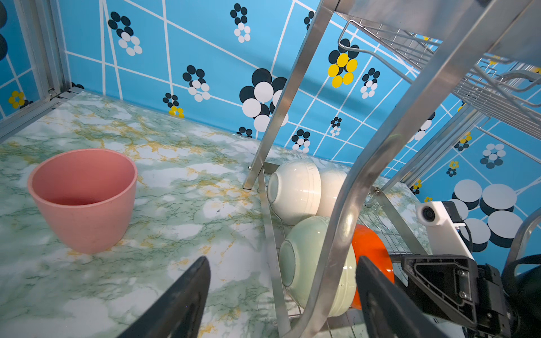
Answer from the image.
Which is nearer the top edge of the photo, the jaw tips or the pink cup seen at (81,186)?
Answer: The pink cup seen at (81,186).
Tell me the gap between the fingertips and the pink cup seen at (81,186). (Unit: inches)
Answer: 10.9in.
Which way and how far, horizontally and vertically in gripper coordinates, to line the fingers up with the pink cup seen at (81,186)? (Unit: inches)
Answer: 9.5in left / 1.7in down.
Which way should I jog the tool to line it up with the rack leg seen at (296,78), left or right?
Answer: Right.
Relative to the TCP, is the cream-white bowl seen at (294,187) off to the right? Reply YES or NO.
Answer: YES.
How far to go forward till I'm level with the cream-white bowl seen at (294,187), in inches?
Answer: 7.8in.
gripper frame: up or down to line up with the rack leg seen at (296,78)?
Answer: Up.
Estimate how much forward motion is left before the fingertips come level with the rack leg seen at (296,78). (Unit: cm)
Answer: 25.4cm.
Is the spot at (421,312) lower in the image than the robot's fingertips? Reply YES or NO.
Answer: YES.
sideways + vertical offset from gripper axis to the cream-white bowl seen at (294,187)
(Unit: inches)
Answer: 1.0in right / 3.6in down.
